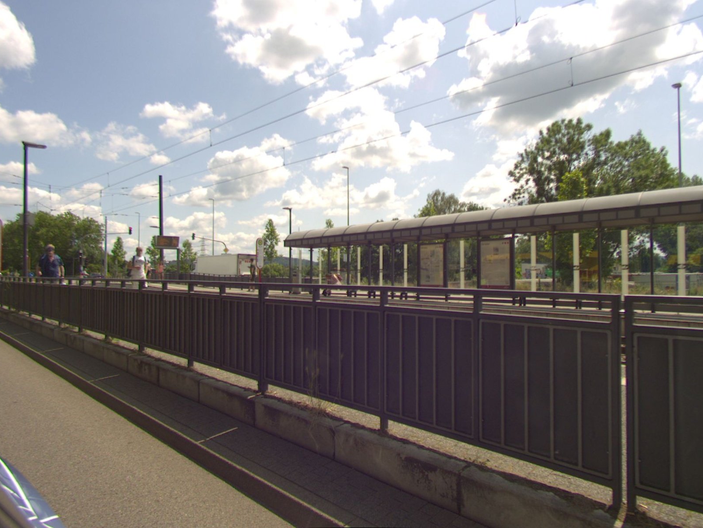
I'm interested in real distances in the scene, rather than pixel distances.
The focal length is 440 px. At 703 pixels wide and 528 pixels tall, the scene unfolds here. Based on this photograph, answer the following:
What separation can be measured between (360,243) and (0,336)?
13.9 metres

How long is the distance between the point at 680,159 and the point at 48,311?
102 ft

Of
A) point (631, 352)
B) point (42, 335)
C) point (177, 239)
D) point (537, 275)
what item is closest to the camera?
point (631, 352)

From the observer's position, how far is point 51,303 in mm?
9245

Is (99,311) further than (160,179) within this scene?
No

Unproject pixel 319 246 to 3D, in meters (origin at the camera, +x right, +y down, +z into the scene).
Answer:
(-1.64, -0.86, 22.53)

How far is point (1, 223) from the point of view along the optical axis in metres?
17.5

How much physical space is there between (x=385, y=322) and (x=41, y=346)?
8.95 m

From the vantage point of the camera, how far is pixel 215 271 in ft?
165

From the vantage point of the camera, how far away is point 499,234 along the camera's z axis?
15.7 metres

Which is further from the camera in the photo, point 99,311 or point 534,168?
point 534,168

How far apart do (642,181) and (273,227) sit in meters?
41.2

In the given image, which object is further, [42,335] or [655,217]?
[655,217]

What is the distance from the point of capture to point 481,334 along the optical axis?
1003 cm

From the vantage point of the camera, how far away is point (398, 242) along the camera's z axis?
19036 millimetres

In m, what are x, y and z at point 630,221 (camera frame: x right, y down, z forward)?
(8.30, -1.22, 12.83)

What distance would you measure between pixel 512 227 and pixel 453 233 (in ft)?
6.80

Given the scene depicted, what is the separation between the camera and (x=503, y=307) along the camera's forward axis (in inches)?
528

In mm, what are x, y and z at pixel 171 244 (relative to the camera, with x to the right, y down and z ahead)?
(-13562, -1411, 33363)

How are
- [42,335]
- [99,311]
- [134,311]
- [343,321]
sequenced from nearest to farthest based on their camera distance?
[134,311] < [99,311] < [42,335] < [343,321]

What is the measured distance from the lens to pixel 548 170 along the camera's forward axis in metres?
47.4

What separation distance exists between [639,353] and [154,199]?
34750 mm

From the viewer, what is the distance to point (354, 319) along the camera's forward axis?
14.8 metres
